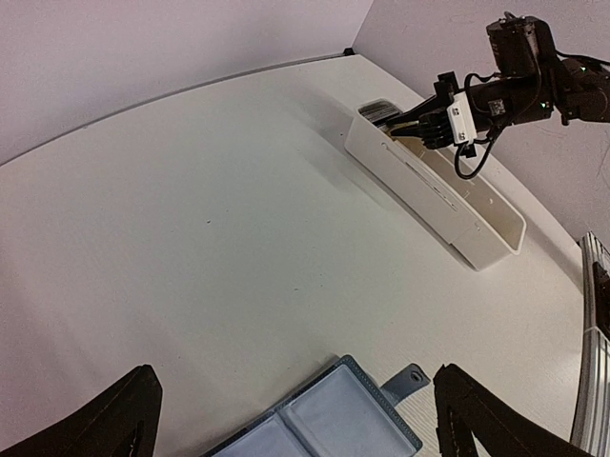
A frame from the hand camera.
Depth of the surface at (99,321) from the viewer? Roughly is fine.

21 centimetres.

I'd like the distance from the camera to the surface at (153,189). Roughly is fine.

29 centimetres.

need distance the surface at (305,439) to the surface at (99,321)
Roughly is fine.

18 centimetres.

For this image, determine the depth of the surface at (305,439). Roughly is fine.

20 centimetres.

